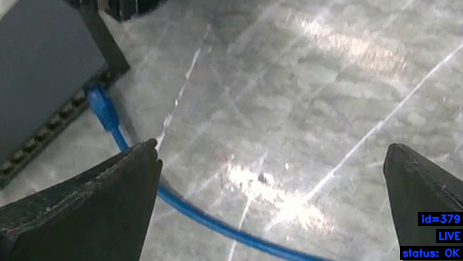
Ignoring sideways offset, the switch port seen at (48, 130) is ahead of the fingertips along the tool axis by 114mm.
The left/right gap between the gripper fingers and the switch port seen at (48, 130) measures 175mm left.
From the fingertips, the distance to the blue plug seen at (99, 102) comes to 211mm.
